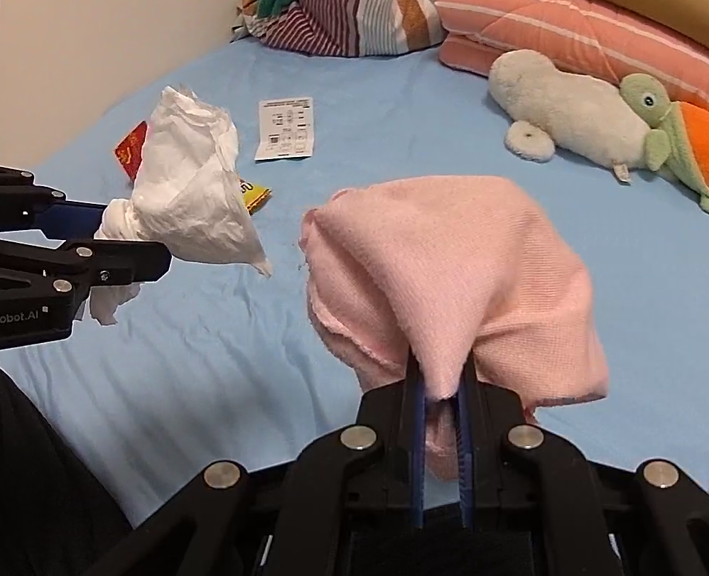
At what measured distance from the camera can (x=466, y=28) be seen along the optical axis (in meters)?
0.662

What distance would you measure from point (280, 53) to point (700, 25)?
2.857ft

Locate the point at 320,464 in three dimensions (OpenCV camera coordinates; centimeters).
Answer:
(-0.7, 3.2, 7.4)

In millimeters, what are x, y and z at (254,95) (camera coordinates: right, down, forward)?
(-206, -363, 779)

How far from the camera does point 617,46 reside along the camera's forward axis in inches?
19.98

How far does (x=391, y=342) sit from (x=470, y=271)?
0.030 meters

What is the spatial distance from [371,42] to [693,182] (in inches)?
26.31

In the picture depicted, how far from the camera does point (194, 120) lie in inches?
6.61

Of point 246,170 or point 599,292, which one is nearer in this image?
point 599,292

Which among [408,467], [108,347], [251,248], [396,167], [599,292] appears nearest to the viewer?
[408,467]

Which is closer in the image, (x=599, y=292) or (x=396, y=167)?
(x=599, y=292)

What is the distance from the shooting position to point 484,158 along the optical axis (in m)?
0.578

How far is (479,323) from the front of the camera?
0.103m

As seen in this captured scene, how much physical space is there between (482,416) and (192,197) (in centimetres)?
12.6

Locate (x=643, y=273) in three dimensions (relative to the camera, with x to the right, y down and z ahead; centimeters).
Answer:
(32.8, -1.1, 42.2)

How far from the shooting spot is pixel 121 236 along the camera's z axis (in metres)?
0.174

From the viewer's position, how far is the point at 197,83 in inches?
34.19

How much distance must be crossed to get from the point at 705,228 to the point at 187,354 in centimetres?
66.1

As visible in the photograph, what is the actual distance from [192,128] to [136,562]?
0.527 ft

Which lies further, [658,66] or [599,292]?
[658,66]

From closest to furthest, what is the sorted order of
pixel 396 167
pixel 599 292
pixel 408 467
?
1. pixel 408 467
2. pixel 599 292
3. pixel 396 167

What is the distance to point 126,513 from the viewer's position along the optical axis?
336 millimetres

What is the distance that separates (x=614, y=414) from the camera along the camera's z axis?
0.334 meters
